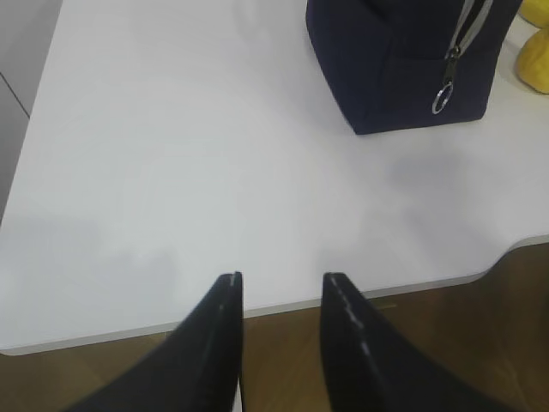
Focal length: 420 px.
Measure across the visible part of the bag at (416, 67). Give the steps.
Real size ~ 18.0 cm
Endpoints: (321, 67), (495, 67)
Size in pixels = 495 - 321 = 174 px
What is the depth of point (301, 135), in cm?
45.8
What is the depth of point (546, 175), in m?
0.420
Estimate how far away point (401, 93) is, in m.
0.403
